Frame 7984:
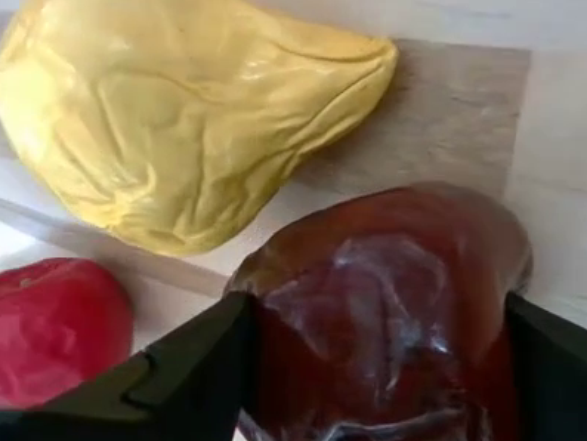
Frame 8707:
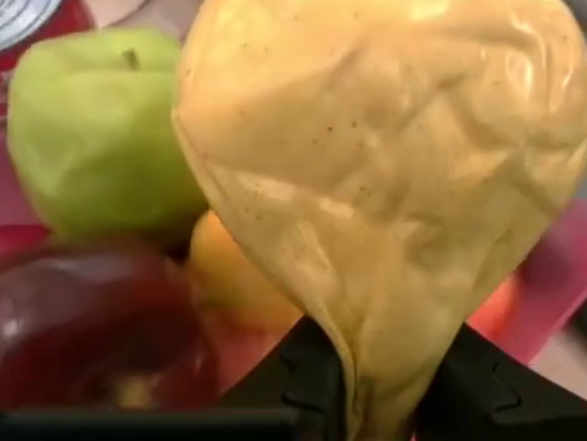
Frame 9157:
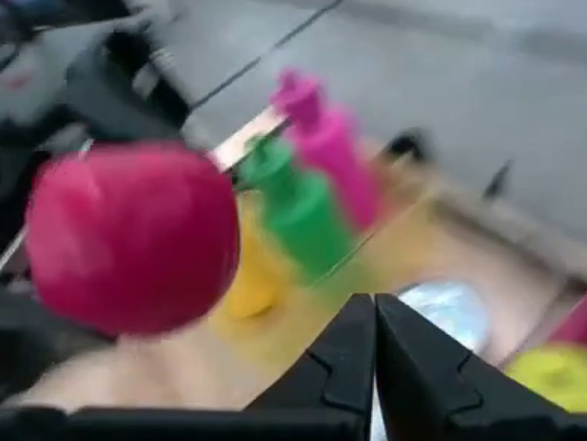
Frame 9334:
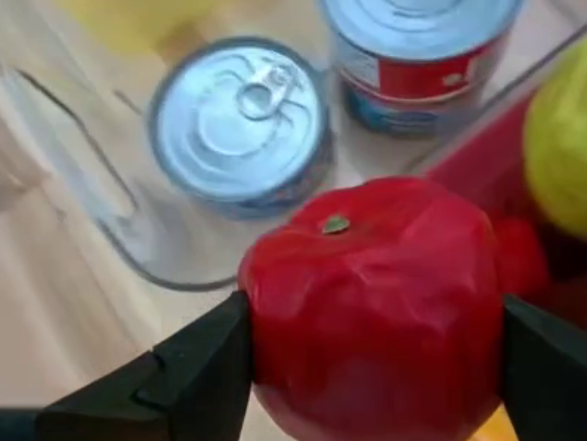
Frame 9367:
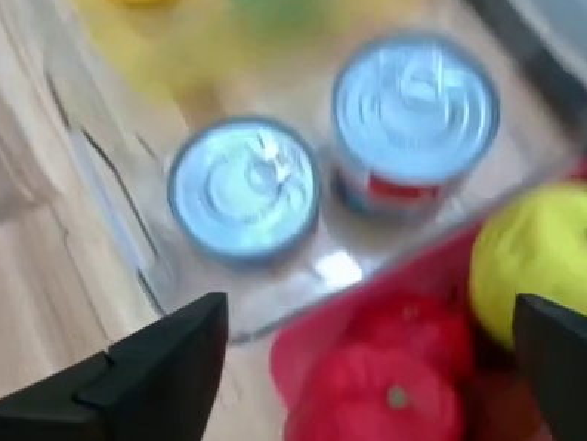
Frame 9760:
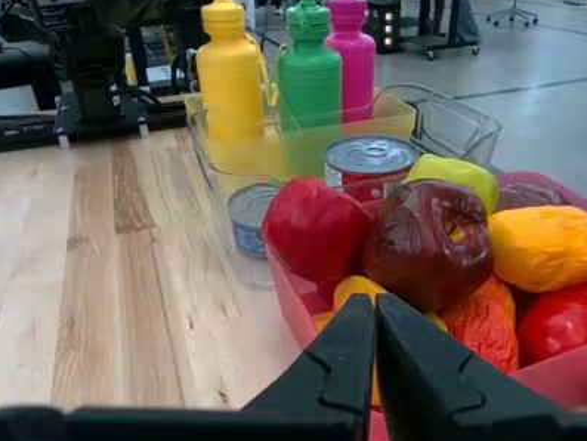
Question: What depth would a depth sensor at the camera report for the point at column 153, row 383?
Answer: roughly 31.8 centimeters

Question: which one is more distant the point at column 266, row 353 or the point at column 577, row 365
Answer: the point at column 266, row 353

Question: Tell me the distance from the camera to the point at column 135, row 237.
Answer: roughly 47.7 centimeters

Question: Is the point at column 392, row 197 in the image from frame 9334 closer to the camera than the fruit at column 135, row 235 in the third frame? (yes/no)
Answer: yes

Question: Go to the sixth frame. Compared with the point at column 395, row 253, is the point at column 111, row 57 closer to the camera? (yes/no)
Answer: no

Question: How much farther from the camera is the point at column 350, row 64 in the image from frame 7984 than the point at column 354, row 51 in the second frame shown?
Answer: 4.3 centimeters

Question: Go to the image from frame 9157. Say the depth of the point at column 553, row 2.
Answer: roughly 220.3 centimeters

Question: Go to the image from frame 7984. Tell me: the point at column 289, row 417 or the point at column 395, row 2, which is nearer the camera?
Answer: the point at column 289, row 417

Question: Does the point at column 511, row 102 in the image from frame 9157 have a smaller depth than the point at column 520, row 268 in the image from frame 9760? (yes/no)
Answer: no

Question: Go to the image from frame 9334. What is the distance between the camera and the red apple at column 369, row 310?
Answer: roughly 8.5 centimeters

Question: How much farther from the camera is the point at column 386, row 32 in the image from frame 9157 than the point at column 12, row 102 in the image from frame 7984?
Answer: 258.6 centimeters

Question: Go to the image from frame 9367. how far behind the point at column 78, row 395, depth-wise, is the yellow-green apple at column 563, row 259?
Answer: roughly 11.7 centimeters

